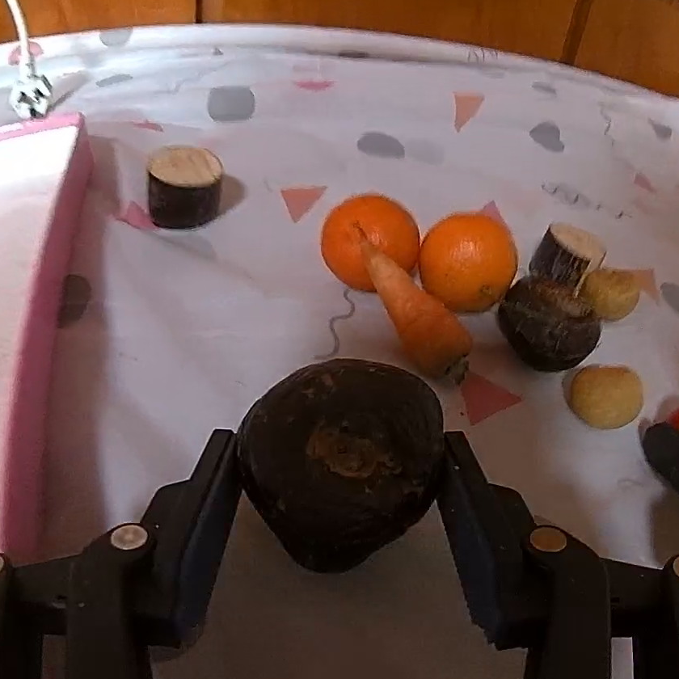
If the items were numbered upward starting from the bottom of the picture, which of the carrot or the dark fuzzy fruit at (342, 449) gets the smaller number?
the dark fuzzy fruit
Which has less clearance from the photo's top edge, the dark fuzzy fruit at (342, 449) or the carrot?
the carrot
